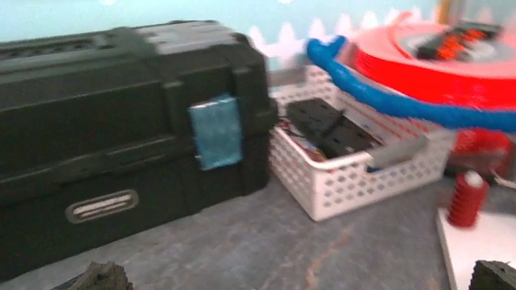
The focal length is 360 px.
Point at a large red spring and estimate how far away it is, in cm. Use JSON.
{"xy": [471, 191], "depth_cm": 35.5}
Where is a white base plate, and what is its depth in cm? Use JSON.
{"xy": [499, 237], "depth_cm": 37.1}
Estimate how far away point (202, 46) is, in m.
0.369
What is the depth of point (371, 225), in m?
0.414
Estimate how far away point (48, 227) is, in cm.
33.6
